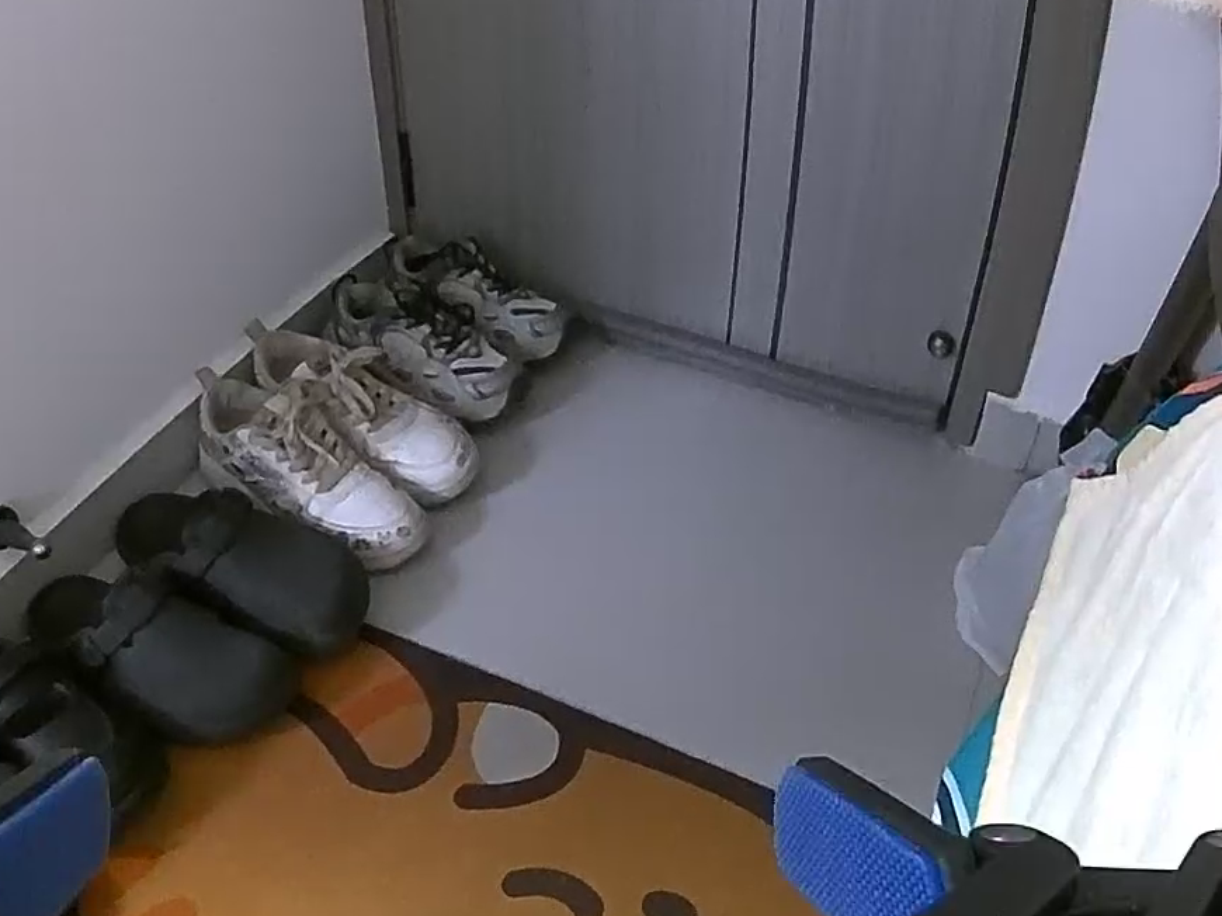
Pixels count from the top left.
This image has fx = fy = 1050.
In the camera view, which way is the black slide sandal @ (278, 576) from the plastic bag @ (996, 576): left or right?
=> left
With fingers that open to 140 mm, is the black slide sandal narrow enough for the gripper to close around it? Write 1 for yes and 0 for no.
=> 1
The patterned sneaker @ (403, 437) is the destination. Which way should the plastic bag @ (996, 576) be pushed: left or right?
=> left
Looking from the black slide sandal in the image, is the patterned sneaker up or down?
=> up
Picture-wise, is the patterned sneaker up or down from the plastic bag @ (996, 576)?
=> up
